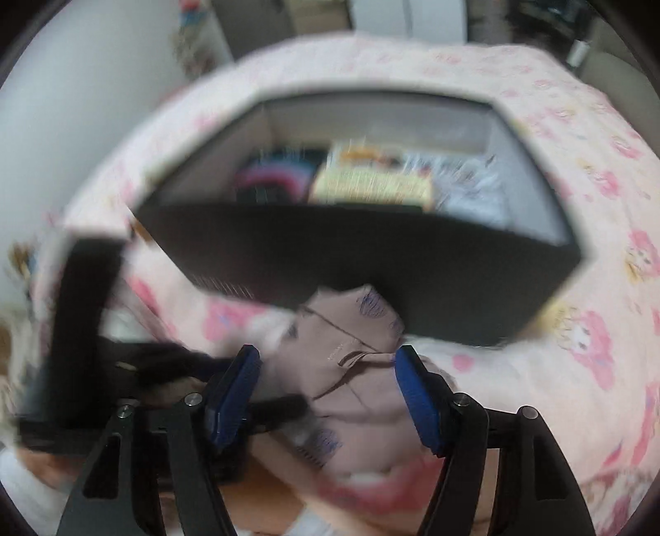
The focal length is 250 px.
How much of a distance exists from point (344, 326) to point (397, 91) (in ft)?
0.749

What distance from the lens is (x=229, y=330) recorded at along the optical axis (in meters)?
0.171

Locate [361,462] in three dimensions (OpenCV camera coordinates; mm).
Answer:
(17, 93, 106)

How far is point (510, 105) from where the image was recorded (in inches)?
11.05

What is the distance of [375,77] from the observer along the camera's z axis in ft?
1.240

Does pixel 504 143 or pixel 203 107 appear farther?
pixel 203 107

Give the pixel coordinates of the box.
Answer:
(371,255)

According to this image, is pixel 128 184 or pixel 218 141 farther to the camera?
pixel 128 184

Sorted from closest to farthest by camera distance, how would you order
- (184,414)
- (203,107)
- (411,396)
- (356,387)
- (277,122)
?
(184,414) → (411,396) → (356,387) → (277,122) → (203,107)

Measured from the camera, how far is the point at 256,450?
12.5 cm

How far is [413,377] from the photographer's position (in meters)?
0.089

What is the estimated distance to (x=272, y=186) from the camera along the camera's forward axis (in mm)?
190

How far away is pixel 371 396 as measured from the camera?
4.70 inches

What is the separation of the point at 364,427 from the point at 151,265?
9.99 inches

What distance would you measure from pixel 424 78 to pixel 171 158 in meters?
0.501

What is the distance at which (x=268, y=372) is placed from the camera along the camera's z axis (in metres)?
0.148

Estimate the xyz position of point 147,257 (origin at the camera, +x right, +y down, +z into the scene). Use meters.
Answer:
(-0.205, -0.027, 0.237)

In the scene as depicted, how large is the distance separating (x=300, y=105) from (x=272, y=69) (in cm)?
55.9

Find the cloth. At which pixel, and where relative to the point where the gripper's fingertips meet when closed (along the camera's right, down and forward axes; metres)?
(351, 363), offset (0.011, 0.005, -0.005)
